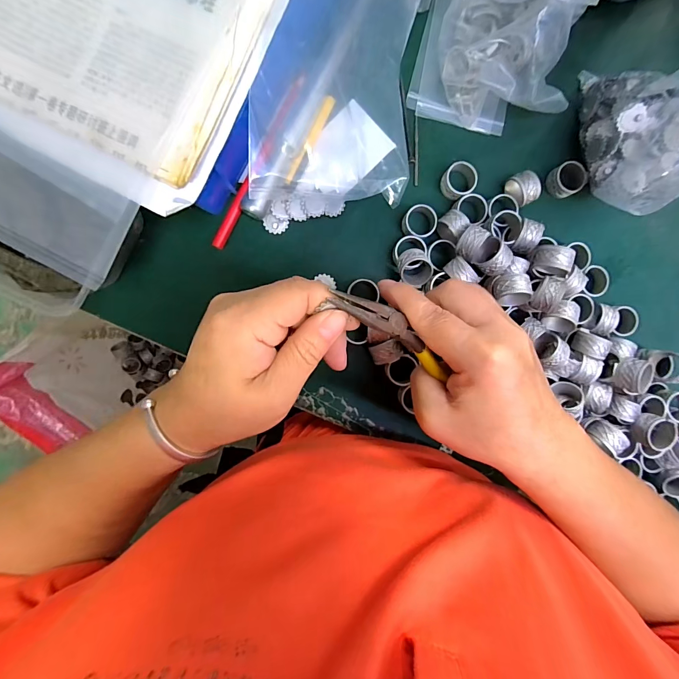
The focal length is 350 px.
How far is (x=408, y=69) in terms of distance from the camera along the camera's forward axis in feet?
0.964

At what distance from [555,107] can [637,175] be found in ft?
0.289

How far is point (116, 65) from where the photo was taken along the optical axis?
0.674ft

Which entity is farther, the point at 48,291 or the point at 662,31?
the point at 662,31

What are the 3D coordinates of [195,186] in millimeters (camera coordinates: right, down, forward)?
(-86, -94, 218)

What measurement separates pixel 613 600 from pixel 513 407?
109 mm

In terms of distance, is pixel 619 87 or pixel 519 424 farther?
pixel 619 87

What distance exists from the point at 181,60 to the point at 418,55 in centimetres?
20.3

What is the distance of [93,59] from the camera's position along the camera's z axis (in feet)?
0.673

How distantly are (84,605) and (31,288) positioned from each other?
0.666 ft

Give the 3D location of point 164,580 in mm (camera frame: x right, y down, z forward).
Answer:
(-71, 99, 154)

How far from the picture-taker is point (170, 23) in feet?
0.658

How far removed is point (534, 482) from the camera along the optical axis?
0.191m

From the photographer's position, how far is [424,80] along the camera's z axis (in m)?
0.294

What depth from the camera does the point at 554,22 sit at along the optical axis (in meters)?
0.232

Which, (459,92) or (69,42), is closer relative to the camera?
(69,42)

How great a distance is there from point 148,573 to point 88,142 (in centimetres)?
22.6

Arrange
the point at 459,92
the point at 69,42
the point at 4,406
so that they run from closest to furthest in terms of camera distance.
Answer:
the point at 69,42 < the point at 459,92 < the point at 4,406

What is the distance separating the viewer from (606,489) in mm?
192

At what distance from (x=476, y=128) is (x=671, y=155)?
0.510ft

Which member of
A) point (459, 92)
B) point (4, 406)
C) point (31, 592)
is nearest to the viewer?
point (31, 592)

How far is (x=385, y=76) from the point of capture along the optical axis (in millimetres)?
287

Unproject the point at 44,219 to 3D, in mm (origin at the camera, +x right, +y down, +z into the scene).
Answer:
(-204, -85, 257)
